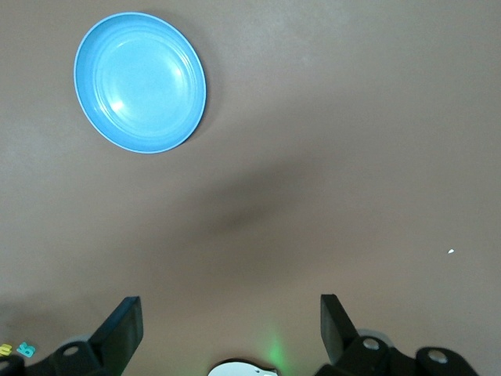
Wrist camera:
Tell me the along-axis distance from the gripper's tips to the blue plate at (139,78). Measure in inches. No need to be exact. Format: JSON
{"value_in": 13}

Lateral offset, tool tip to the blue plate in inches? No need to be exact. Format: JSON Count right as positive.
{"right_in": -6}

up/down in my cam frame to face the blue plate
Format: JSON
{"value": "up"}

